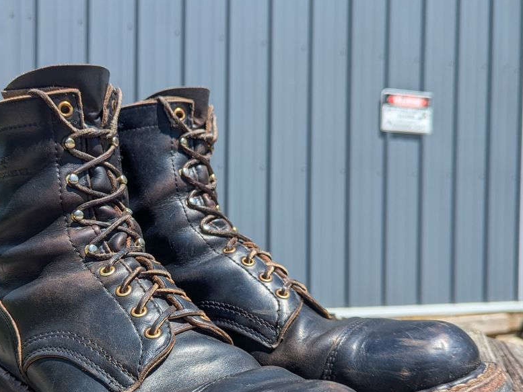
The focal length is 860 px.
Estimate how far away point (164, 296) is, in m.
0.530
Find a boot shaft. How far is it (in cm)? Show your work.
Pixel: (73, 238)
Endpoints: (34, 70), (112, 390)
Span in the image = sqrt((112 - 34)**2 + (390 - 70)**2) = 329 px
Physical span ~ 20.5 cm
Distance = focal length * physical span / span in the image = 860 * 20.5 / 329 = 53.6 cm
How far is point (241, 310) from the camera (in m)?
0.599
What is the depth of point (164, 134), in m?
0.619
